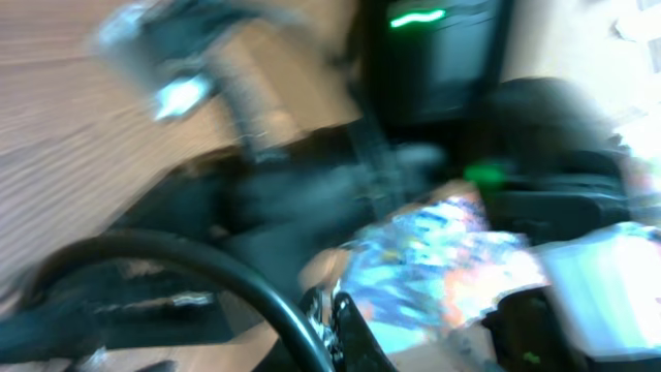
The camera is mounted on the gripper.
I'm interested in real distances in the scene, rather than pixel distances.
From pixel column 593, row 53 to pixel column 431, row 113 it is 0.777 m.
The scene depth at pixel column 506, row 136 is 0.151 m.
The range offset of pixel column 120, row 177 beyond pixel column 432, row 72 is 0.314 m.
